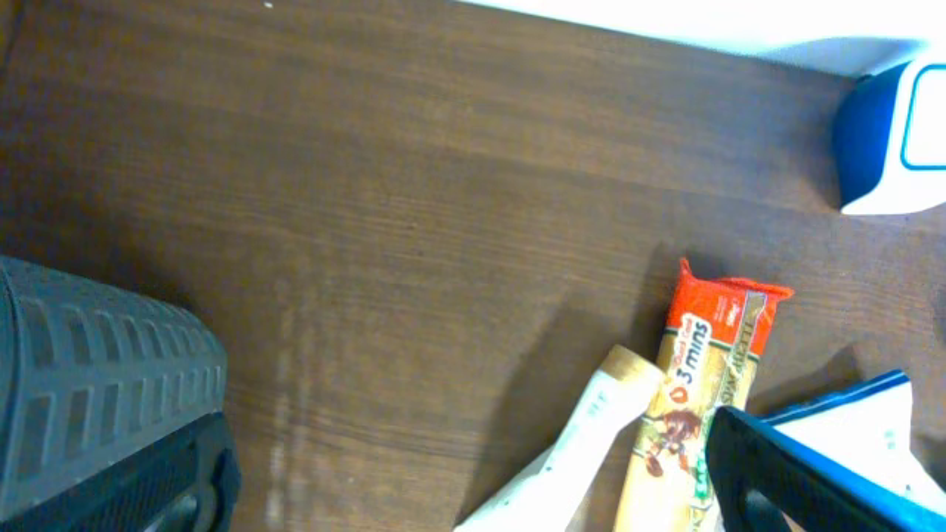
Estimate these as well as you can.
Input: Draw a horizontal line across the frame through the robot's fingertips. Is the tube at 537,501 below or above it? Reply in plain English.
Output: In the frame, the tube at 537,501 is below the robot's fingertips.
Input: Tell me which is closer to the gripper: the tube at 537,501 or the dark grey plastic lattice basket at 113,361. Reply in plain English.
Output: Closer one's the dark grey plastic lattice basket.
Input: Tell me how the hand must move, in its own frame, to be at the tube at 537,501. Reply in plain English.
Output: In the end effector's own frame, reaching the tube at 537,501 takes a move of 5.0 cm right, 26.0 cm down and 18.7 cm forward.
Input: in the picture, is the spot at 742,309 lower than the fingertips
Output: No.
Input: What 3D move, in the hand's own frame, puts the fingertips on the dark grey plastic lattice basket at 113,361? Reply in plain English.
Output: Go 16.5 cm left, 6.2 cm down and 10.5 cm forward.
